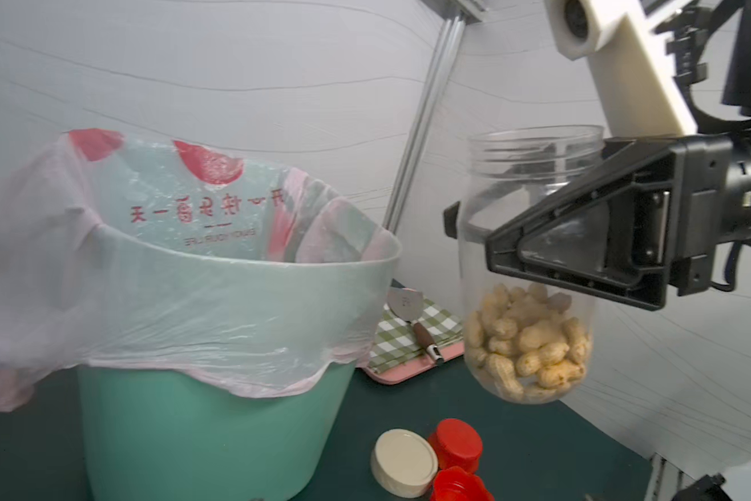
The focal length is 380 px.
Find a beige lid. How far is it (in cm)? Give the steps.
Pixel: (404, 458)
Endpoints: (374, 448), (433, 478)
Size in pixels = sqrt((433 - 374)^2 + (478 - 448)^2) = 66 px
Physical size: about 7.6 cm
Distance from the camera = focal length * physical size / size in pixels = 380 * 7.6 / 66 = 43.8 cm
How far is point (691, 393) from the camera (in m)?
0.656
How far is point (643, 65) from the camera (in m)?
0.159
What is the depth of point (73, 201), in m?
0.188
